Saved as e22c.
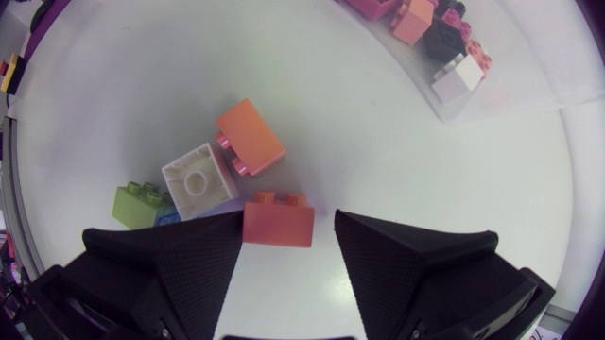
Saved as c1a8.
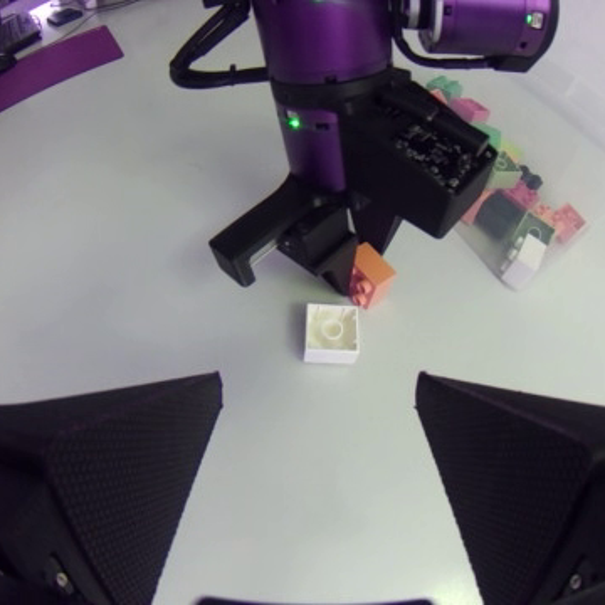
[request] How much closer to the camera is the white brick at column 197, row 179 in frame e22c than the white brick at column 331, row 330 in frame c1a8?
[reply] 13.3 cm
